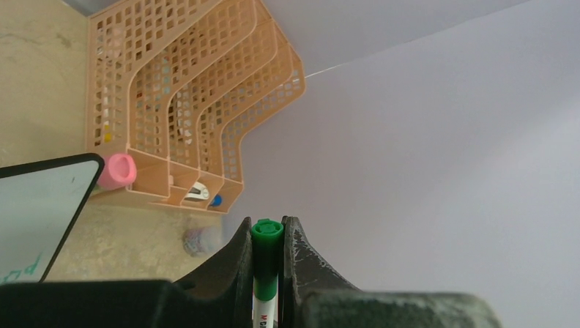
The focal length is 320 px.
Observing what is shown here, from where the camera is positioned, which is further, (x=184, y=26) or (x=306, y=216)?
(x=306, y=216)

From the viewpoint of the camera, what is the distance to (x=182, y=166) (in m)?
0.541

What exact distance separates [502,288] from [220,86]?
0.638 m

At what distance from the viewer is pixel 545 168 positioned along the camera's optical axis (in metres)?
0.576

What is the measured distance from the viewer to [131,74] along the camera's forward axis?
18.56 inches

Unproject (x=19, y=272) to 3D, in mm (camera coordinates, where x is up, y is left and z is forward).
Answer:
(-105, 261, 299)

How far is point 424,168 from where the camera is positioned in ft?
2.156

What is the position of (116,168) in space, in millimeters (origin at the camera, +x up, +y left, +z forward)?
(-5, 206, 374)

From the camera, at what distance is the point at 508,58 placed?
0.651 m

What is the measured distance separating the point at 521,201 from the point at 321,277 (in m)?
0.651

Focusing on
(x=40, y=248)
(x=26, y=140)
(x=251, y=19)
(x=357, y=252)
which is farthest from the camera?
(x=357, y=252)

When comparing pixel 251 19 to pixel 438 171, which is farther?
pixel 438 171

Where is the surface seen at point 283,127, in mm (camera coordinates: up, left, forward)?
(93, 18, 820)

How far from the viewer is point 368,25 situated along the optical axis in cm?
68.0

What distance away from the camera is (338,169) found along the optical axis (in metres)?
0.730

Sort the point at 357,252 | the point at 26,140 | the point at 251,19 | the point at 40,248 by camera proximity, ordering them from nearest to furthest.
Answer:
the point at 40,248, the point at 26,140, the point at 251,19, the point at 357,252

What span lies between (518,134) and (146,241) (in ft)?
2.380

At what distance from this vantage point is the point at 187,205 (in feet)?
2.034

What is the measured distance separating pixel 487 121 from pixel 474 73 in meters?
0.111

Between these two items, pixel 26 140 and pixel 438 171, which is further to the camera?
pixel 438 171

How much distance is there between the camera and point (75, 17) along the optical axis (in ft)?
1.689

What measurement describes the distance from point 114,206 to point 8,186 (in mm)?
304

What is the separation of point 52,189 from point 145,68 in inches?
15.46
